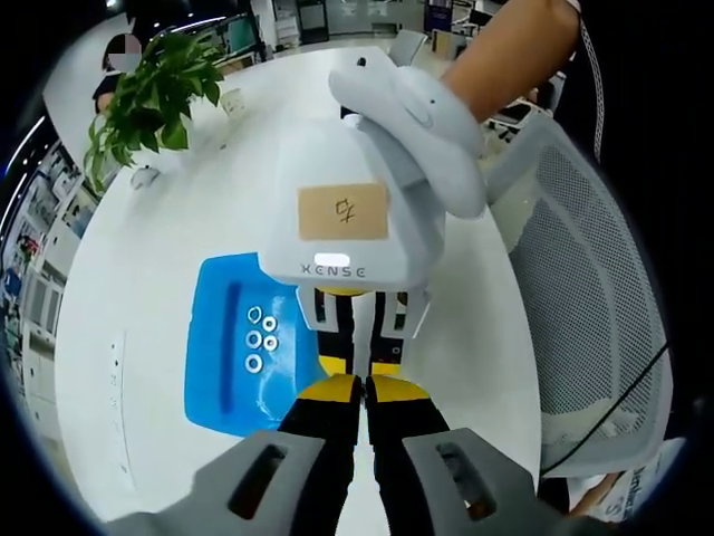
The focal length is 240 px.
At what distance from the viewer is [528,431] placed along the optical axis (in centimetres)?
15.8

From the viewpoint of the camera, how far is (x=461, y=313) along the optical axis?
22.8 centimetres

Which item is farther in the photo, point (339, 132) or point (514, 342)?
point (514, 342)

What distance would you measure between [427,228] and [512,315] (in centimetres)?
21.8

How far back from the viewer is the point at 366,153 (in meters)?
0.061

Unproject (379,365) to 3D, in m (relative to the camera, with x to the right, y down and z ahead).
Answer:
(0.013, 0.070, 0.159)

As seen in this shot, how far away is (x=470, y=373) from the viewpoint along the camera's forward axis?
0.651 ft

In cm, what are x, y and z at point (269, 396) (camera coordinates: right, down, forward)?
(-9.0, 12.5, 19.3)

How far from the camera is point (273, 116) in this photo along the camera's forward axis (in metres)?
0.460

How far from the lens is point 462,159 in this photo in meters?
0.053

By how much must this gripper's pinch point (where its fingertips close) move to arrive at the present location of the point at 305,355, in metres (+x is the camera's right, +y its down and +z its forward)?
(-0.050, 0.013, 0.066)

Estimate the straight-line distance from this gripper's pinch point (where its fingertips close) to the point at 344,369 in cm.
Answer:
5.3

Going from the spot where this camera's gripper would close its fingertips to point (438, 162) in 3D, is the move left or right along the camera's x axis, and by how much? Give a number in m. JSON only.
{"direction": "right", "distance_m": 0.017}

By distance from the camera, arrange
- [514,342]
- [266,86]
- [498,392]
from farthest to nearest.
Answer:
[266,86]
[514,342]
[498,392]

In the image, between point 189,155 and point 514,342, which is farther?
point 189,155

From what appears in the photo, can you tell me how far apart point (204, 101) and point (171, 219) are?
2.786 ft

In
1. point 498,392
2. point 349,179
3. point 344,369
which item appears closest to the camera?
point 349,179

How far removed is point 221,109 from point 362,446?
927 millimetres

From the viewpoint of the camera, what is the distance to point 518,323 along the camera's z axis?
217 millimetres

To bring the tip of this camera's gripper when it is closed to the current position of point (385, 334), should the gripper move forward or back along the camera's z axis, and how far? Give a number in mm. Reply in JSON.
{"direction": "forward", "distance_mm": 37}

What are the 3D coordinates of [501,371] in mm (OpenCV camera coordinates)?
(144, 106, 195)

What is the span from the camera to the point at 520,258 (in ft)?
0.970

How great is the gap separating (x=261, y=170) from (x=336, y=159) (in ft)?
1.182

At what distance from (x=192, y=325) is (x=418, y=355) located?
0.723 feet

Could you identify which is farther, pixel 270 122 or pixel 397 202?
pixel 270 122

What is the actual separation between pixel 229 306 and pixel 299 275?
217 millimetres

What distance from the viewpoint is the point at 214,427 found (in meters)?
0.135
